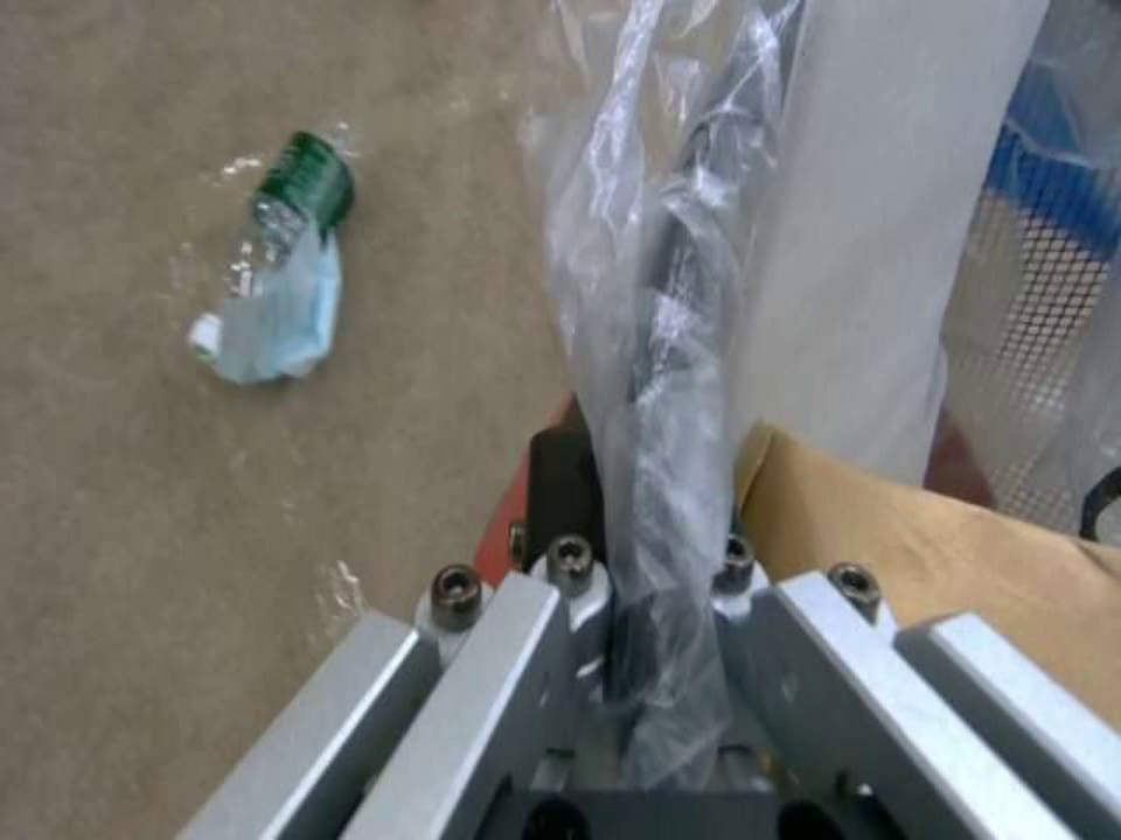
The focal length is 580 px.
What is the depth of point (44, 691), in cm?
33.5
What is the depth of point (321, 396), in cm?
44.1
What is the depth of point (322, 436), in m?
0.431
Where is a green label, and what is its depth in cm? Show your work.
Position in the image: (310, 179)
Endpoints: (297, 210), (332, 150)
Span in the image = √((332 - 297)² + (210 - 150)²) = 69 px
Actual span ≈ 4.9 cm
Distance from the camera = focal length · actual span / span in the image = 580 · 4.9 / 69 = 41.2 cm
